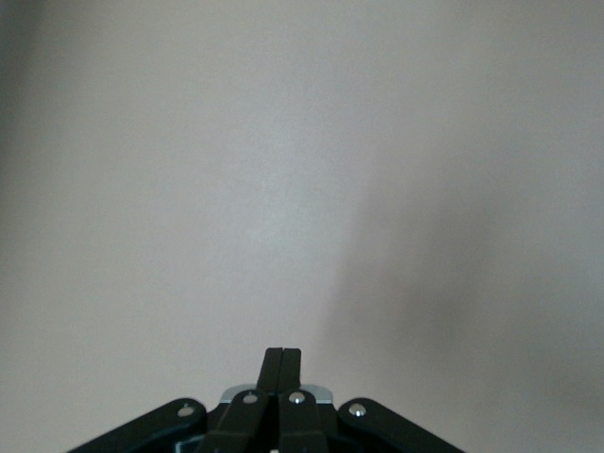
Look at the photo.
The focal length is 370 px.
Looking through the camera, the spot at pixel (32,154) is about 44.4 cm away.
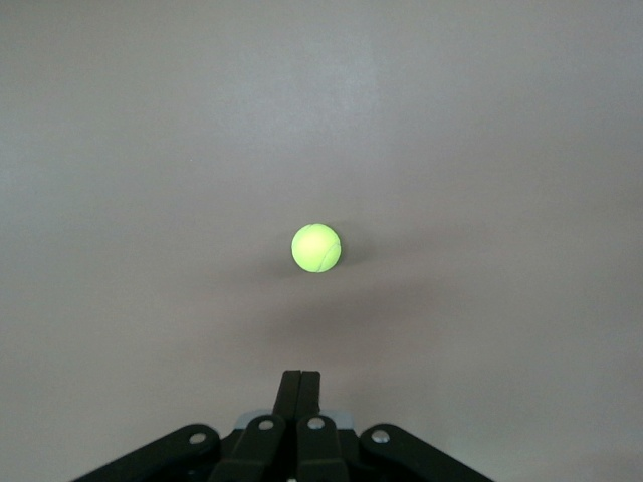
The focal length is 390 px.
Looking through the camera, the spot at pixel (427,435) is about 62.1 cm away.
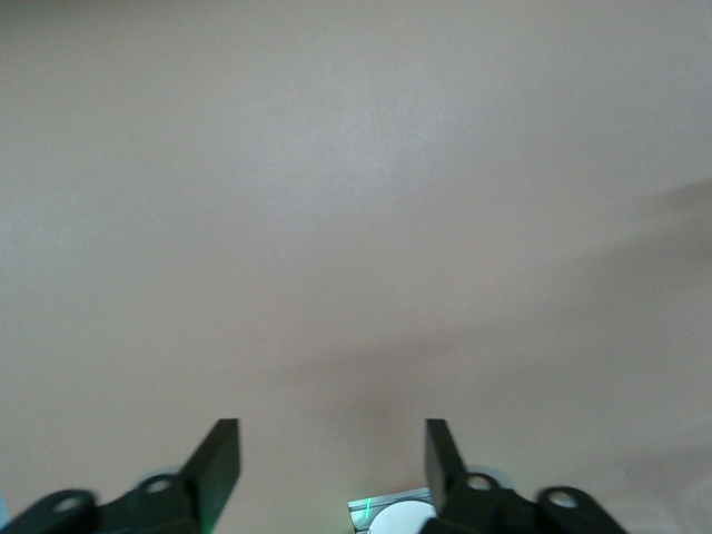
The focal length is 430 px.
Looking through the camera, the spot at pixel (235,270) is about 65.9 cm away.
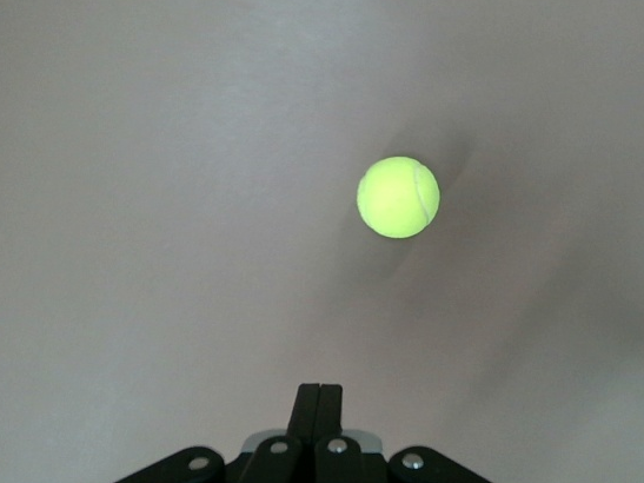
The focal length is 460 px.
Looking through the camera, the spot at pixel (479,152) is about 37.4 cm away.
